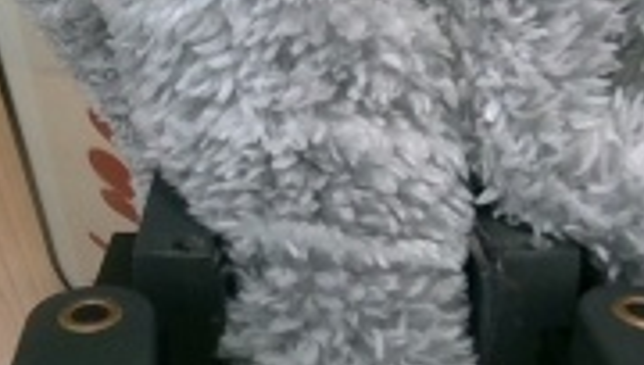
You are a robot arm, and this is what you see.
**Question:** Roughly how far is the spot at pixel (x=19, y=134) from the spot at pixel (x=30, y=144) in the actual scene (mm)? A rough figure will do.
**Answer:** 4 mm

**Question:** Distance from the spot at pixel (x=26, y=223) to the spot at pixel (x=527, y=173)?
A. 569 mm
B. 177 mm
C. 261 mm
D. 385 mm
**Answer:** C.

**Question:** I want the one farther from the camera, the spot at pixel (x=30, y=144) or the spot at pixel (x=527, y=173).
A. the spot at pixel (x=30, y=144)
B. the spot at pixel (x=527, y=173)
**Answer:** A.

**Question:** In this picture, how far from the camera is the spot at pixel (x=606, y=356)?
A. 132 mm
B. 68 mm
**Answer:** B.

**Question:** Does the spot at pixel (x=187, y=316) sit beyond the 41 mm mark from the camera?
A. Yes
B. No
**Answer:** A.

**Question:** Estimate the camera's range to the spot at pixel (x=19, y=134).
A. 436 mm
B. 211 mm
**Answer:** B.

